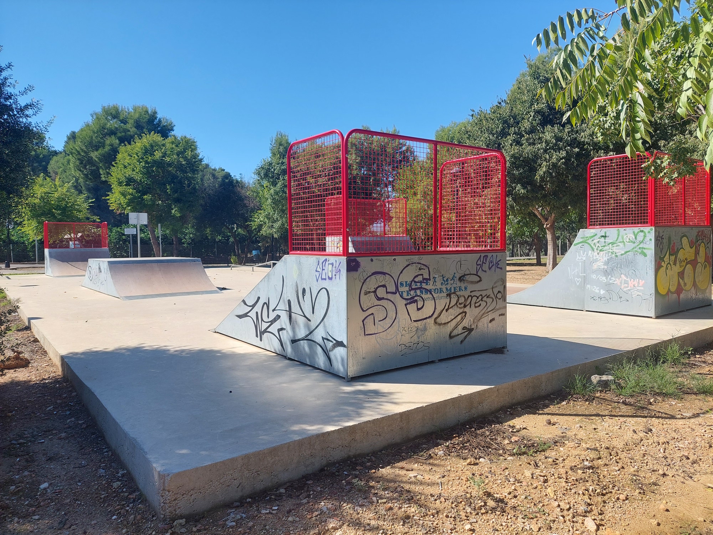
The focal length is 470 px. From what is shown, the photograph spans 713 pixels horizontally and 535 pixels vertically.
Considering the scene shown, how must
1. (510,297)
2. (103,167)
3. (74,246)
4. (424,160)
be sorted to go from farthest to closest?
(103,167)
(74,246)
(510,297)
(424,160)

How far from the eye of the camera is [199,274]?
14.7 metres

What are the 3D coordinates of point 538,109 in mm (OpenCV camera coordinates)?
(6860, -5958, 17609)

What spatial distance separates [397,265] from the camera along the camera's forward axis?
5.16m

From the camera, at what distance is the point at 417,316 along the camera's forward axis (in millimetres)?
5375

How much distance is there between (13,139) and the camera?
6.36m

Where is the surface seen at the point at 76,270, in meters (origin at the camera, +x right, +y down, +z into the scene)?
(-13.05, 0.16, 21.73)

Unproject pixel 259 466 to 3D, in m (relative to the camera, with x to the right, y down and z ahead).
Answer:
(-0.65, 1.33, 3.11)

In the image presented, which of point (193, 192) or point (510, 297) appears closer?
point (510, 297)

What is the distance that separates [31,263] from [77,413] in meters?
38.0

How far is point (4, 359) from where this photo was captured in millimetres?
6332

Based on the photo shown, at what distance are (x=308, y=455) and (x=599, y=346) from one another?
4.73 metres

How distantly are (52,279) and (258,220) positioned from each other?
17814mm

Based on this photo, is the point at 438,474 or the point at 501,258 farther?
the point at 501,258

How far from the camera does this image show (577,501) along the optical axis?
3.06 meters

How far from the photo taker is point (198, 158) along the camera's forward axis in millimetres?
37094

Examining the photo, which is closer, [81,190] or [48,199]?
[48,199]

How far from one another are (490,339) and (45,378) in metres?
5.75

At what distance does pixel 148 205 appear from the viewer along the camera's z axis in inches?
1324

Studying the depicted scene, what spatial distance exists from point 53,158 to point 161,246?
32.2m

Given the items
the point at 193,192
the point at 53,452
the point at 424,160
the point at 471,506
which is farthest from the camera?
the point at 193,192

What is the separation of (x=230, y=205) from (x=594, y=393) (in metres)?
39.1

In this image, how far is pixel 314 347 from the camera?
5336mm
